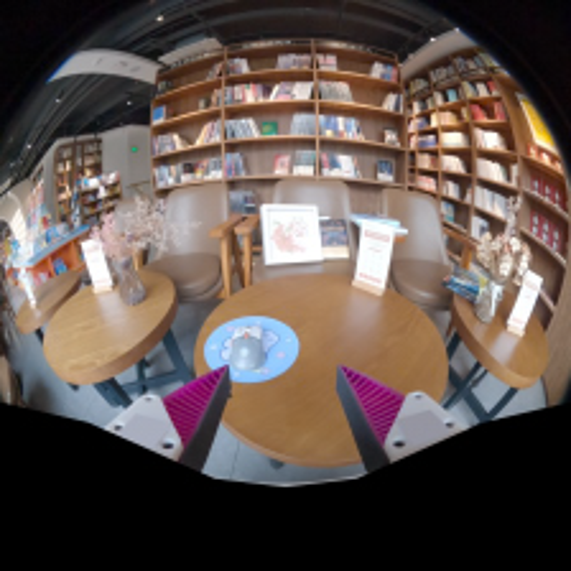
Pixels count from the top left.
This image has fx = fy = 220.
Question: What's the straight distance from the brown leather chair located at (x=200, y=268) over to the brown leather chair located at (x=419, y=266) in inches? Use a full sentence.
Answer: The distance of the brown leather chair located at (x=200, y=268) from the brown leather chair located at (x=419, y=266) is about 46.0 in.

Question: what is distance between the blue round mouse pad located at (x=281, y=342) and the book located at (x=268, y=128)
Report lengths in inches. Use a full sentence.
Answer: A string stretched from the blue round mouse pad located at (x=281, y=342) to the book located at (x=268, y=128) would measure 83.5 in.

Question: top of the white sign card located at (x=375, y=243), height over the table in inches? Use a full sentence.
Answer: The top of the white sign card located at (x=375, y=243) is 7.7 in above the table.

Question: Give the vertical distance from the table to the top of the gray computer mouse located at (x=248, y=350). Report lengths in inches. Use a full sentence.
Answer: Measured up from the table, the highest point of the gray computer mouse located at (x=248, y=350) is at 1.8 in.

